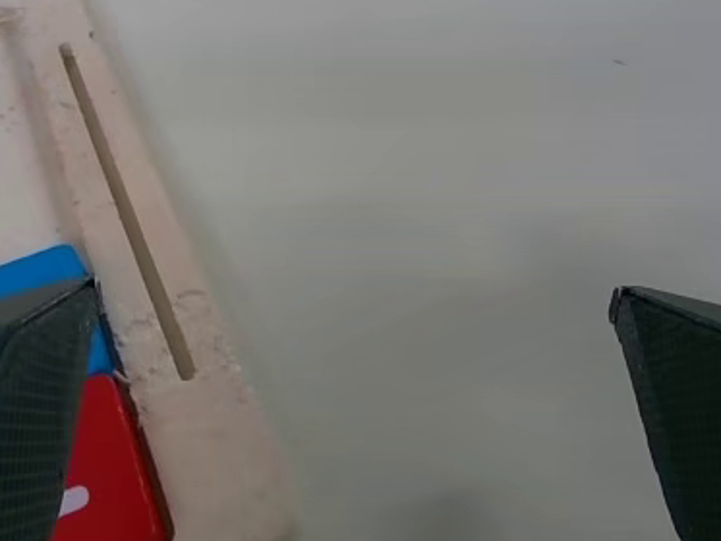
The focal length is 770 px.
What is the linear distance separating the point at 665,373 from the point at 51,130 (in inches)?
5.26

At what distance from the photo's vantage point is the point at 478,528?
114 mm

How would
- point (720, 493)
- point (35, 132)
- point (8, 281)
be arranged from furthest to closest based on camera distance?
point (35, 132), point (8, 281), point (720, 493)

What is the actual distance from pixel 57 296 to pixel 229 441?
43 mm

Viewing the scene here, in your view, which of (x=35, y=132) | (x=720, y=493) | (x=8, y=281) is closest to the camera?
(x=720, y=493)

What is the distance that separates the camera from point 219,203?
15.3cm

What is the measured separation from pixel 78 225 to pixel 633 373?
10.6 centimetres

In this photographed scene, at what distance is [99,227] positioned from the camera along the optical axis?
0.146 m

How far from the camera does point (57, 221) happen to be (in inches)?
5.94

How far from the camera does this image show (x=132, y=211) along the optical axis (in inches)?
5.82

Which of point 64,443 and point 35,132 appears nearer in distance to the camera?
point 64,443

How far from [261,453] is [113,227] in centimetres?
5.7

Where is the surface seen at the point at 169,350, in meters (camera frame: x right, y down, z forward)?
(-0.033, 0.014, 0.129)

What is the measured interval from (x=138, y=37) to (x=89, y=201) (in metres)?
0.054

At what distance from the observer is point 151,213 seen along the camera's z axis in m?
0.147

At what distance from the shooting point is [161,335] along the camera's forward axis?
13.0cm

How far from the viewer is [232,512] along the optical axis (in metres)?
0.112

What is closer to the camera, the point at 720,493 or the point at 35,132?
the point at 720,493

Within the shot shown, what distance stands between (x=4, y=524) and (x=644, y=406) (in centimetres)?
7.6

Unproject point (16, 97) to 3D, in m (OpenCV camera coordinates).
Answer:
(-0.081, -0.041, 0.173)

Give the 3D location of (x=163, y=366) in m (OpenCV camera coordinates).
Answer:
(-0.033, 0.016, 0.126)

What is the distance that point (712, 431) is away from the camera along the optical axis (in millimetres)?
83
